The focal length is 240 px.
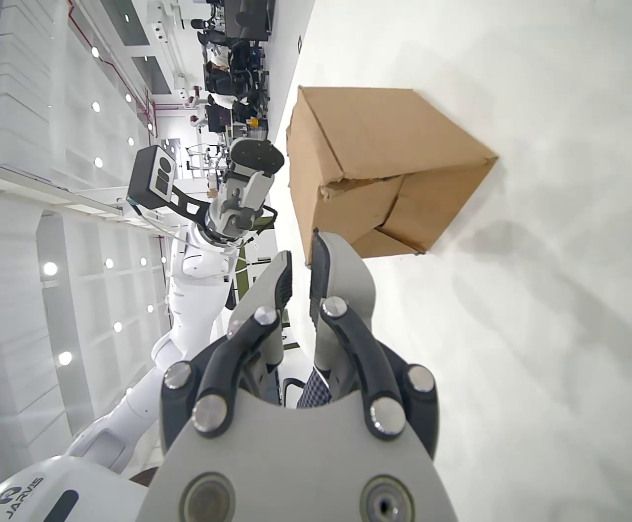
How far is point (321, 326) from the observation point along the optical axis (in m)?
0.083

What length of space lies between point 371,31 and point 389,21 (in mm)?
26

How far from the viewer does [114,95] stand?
481.6cm

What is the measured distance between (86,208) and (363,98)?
5.808m

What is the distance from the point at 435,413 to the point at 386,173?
89mm

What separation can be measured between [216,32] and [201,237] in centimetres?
319.2

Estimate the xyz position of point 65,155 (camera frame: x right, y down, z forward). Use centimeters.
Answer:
(-422.7, -162.3, 376.5)

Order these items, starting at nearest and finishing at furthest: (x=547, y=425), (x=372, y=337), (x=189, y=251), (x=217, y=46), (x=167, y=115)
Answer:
(x=372, y=337)
(x=547, y=425)
(x=189, y=251)
(x=217, y=46)
(x=167, y=115)

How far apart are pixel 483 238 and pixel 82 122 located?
20.749 ft

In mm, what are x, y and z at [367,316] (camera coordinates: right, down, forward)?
(22, 25, 90)

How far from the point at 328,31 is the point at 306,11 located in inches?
73.22

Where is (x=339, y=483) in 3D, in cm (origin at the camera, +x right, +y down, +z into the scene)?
(0.6, 4.8, 4.5)

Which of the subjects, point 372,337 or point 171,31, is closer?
point 372,337

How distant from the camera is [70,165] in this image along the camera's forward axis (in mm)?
3855

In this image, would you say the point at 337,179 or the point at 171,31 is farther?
the point at 171,31

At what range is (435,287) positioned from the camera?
159 mm

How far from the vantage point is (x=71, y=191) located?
393.8 centimetres

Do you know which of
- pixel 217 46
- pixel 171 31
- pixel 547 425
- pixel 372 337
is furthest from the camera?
pixel 171 31

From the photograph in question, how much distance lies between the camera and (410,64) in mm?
149

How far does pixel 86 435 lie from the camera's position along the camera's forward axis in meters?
0.450

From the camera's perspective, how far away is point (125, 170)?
5218 millimetres

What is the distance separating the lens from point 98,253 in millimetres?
4565

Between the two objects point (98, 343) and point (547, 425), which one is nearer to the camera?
point (547, 425)
